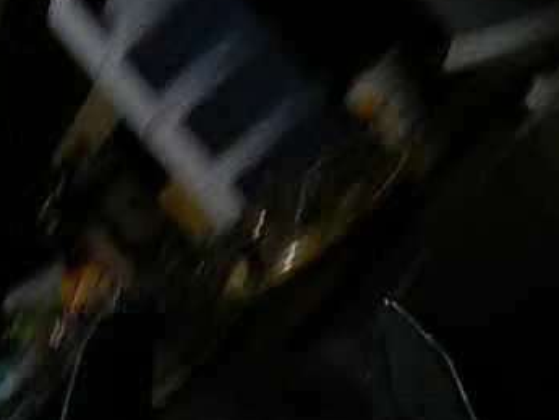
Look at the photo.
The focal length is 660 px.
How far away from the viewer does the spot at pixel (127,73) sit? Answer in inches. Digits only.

32

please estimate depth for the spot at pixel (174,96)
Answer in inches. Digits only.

32

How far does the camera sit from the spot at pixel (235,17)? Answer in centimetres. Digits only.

82

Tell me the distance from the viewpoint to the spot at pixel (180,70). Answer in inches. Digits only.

32

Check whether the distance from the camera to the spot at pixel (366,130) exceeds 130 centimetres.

no

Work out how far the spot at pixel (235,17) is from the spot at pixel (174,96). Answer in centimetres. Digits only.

13

